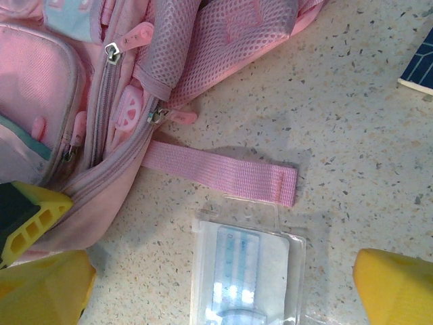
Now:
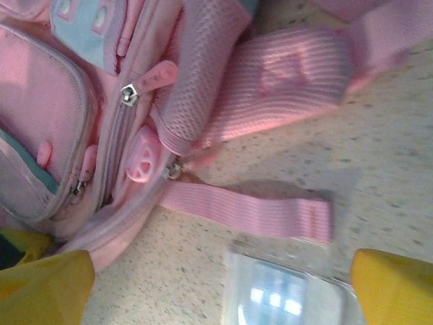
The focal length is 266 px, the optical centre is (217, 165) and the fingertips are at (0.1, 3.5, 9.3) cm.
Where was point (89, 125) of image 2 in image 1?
[79, 91]
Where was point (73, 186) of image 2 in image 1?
[65, 151]
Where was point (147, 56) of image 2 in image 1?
[128, 19]
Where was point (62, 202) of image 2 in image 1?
[55, 167]
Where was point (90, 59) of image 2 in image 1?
[79, 35]
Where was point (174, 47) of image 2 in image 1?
[151, 15]
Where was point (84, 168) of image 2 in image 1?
[75, 133]
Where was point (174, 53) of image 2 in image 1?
[151, 19]
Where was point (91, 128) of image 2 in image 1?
[81, 96]
